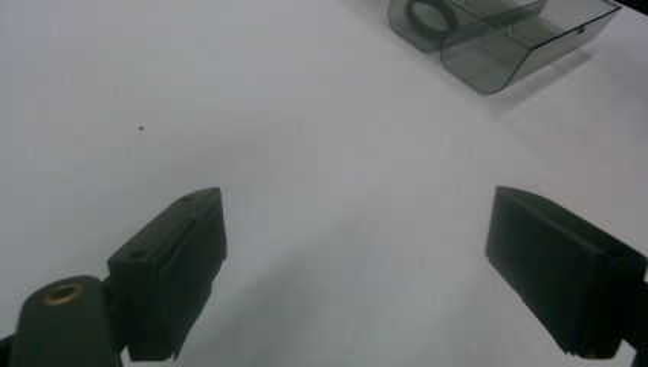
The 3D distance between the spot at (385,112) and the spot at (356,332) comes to 0.14 meters.
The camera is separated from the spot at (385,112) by 0.22 meters.
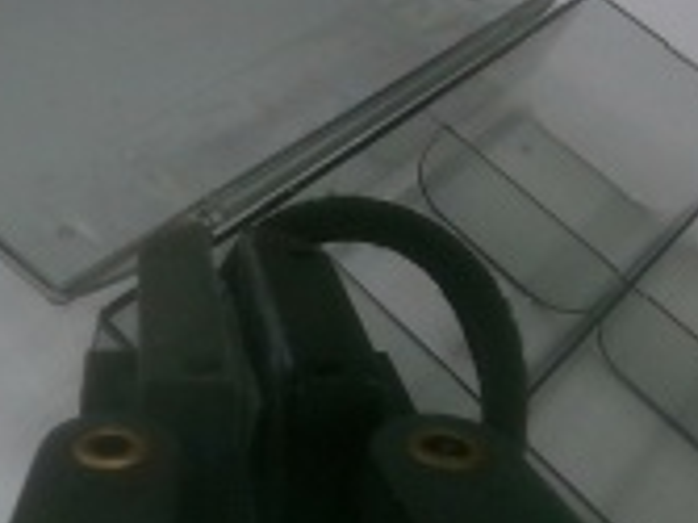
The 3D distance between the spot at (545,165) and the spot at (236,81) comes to 0.11 meters.
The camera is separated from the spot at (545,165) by 0.28 meters.
